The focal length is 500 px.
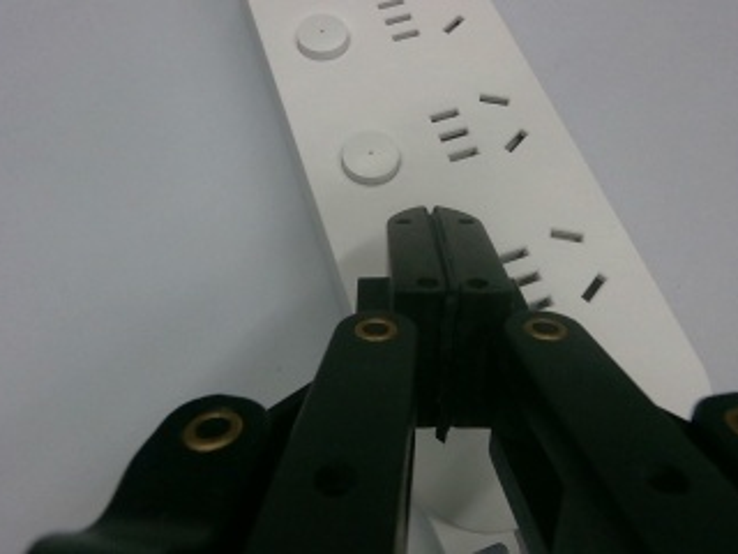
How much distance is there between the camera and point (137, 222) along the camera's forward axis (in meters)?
0.16

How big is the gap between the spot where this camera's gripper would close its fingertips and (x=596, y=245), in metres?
0.04

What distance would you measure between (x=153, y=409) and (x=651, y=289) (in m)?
0.13

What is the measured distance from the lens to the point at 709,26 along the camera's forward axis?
18.0cm

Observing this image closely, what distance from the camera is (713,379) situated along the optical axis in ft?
0.44

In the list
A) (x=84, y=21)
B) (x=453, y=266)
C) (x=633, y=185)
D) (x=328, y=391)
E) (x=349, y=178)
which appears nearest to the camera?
(x=328, y=391)

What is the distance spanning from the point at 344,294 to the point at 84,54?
0.15 metres

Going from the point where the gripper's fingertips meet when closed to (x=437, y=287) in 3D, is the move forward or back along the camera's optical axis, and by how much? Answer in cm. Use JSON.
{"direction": "back", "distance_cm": 2.5}

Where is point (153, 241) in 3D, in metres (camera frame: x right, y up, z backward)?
(-0.065, 0.011, -0.154)

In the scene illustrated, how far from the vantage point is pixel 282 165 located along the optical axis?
16.2 cm

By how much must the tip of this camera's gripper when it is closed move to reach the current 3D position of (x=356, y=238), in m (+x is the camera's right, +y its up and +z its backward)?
(-0.013, 0.004, -0.011)

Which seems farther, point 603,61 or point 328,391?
point 603,61

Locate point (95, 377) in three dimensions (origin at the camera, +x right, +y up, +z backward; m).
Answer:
(-0.074, -0.027, -0.139)

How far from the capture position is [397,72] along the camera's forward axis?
0.453 feet

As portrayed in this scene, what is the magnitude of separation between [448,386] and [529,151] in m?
0.07

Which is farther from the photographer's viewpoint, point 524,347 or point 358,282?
point 358,282

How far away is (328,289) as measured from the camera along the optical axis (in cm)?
14.6

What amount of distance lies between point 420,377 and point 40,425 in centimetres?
11.0

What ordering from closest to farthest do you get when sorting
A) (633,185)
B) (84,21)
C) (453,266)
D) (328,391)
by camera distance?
(328,391) < (453,266) < (633,185) < (84,21)

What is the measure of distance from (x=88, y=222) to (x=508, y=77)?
132 mm

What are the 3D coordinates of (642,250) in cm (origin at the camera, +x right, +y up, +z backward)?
(8.3, 0.8, -14.8)

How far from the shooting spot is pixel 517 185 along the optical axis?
0.12 metres

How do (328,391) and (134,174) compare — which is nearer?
(328,391)

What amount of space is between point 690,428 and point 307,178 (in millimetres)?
97

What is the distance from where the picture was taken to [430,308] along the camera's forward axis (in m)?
0.08

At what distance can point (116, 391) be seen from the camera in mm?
137

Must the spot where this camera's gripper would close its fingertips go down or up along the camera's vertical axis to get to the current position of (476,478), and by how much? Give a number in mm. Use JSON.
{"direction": "down", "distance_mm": 41}
